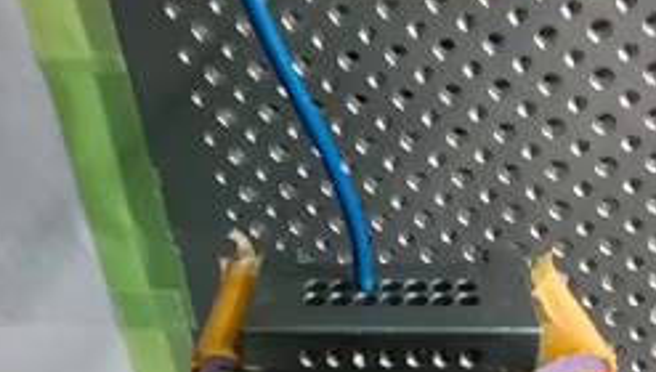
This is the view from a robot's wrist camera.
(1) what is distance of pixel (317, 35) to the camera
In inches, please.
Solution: 13.0in
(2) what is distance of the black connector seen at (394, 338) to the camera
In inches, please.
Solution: 4.3in
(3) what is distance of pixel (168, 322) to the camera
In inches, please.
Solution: 16.8in
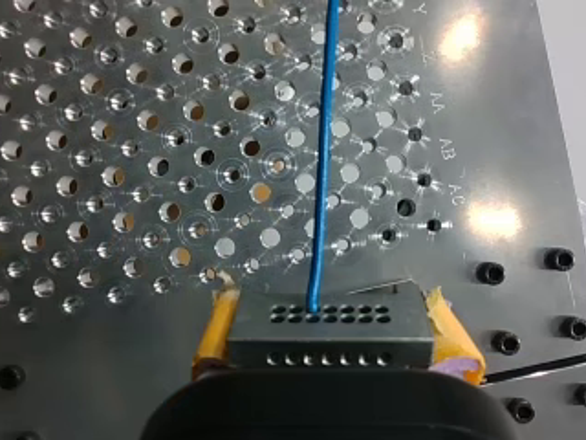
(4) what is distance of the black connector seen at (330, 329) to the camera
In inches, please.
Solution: 4.3in
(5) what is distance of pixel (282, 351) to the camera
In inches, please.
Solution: 4.2in
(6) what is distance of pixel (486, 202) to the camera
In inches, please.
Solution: 9.2in
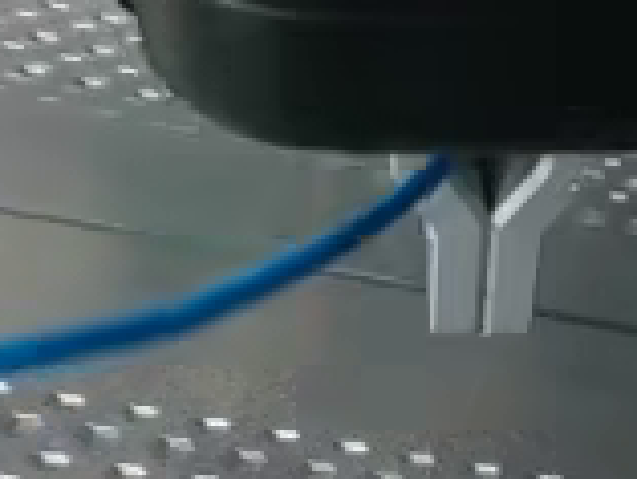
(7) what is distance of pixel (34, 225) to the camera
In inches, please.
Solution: 15.1in
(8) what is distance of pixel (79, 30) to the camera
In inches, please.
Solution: 18.1in
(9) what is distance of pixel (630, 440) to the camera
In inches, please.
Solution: 14.8in
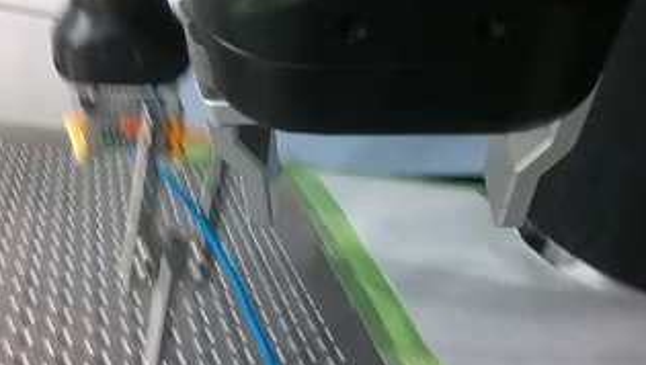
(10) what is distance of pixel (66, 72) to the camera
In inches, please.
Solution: 13.4in
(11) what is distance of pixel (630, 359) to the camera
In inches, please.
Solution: 19.9in
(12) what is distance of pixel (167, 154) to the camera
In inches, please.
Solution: 15.1in
